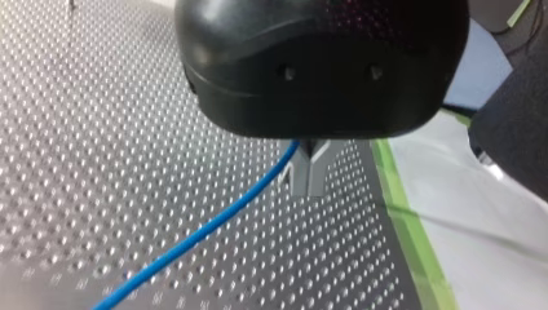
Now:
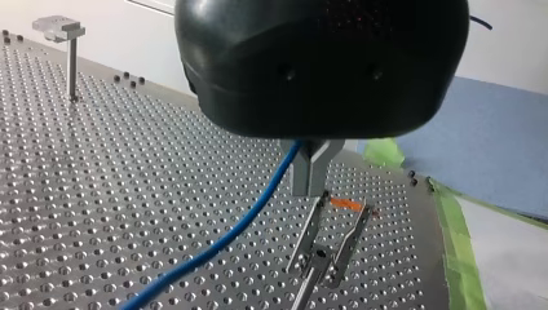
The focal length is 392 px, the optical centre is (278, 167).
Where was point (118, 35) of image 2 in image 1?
out of view
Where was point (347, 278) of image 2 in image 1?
hidden
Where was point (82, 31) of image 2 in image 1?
out of view
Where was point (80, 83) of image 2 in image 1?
out of view
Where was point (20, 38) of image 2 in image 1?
out of view
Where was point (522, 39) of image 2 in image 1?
out of view
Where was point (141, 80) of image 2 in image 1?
out of view
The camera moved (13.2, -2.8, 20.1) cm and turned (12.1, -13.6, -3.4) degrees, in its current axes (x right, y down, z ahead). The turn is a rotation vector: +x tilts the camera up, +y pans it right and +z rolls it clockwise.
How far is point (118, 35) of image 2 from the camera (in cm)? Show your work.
Match in image 1: out of view, so can't triangulate
Depth ≈ 116.3 cm
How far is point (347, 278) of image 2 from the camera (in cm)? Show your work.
Match in image 1: hidden, so can't triangulate
Depth ≈ 40.1 cm
